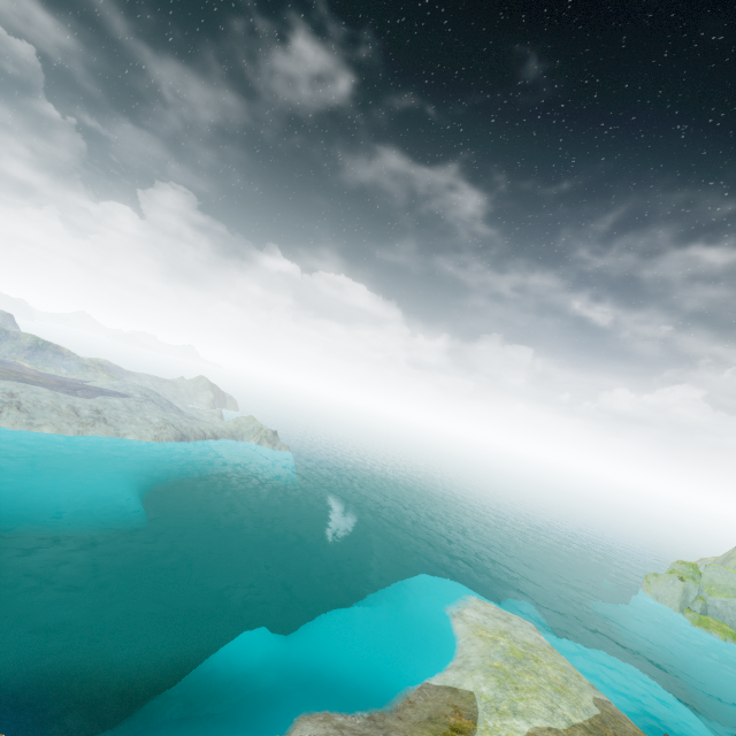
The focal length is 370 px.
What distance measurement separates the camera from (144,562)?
31359 mm

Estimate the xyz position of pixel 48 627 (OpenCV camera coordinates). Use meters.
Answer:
(-22.13, 17.98, 25.52)

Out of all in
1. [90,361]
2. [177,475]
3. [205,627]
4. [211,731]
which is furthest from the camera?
[90,361]

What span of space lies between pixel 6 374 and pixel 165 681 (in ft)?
120

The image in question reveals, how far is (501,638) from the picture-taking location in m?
21.2

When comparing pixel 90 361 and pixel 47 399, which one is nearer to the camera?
pixel 47 399

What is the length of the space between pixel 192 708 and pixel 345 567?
33.4m

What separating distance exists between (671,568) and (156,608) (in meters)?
52.2

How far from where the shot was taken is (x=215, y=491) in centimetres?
5166

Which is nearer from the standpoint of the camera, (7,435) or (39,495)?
(39,495)

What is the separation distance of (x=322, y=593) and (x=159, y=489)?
2180 centimetres

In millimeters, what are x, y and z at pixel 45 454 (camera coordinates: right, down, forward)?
(-29474, 7933, 33625)

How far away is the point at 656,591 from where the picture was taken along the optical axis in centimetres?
3956

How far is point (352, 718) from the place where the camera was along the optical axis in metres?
13.8

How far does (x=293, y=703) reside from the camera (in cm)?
1443

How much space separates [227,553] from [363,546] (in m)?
20.8

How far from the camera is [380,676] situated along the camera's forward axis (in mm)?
17359

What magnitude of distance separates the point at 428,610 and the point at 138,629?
22168mm

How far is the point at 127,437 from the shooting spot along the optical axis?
41938mm

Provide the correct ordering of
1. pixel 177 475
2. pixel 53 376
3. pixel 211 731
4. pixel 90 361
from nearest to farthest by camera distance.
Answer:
pixel 211 731
pixel 177 475
pixel 53 376
pixel 90 361

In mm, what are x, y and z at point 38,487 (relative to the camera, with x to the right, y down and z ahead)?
(-25516, 9218, 28500)

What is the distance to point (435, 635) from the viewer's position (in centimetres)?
2178

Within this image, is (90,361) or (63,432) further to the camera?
(90,361)
